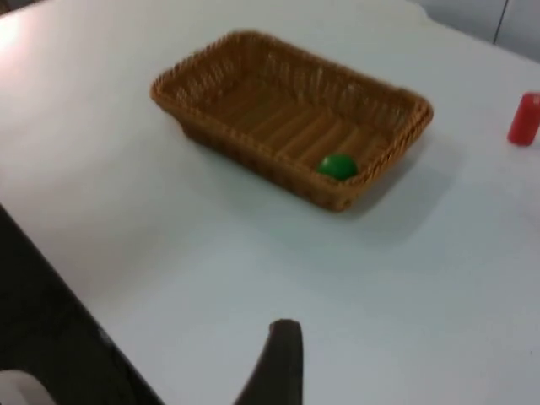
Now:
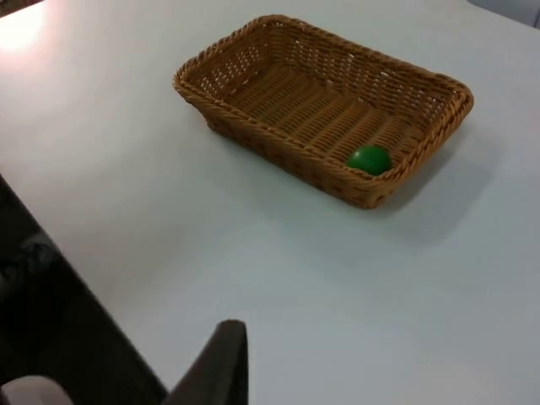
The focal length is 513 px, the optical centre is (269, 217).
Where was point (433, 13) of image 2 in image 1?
[397, 31]
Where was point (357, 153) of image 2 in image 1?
[325, 161]
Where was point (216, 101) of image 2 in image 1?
[192, 110]
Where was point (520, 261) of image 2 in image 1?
[474, 260]
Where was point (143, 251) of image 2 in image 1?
[122, 252]
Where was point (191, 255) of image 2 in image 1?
[168, 256]
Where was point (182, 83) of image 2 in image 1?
[158, 93]
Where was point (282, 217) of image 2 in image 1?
[255, 220]
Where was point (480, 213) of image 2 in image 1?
[439, 217]
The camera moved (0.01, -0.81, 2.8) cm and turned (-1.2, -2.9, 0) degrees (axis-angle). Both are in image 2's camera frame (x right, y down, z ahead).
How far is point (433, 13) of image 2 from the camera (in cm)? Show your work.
Same point in image 1: (397, 31)
Lens distortion: small
With the camera's turn undone = (397, 31) rotated by (1.2, 2.9, 0) degrees = (426, 16)
Shift in x = 426 - 433 = -7 px, too small to triangulate
Estimated depth: about 76.5 cm
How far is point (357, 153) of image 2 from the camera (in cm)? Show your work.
Same point in image 1: (325, 161)
Lens distortion: small
With the camera's turn undone = (325, 161) rotated by (1.2, 2.9, 0) degrees = (352, 150)
Shift in x = 352 - 357 = -5 px, too small to triangulate
Estimated depth: about 49.9 cm
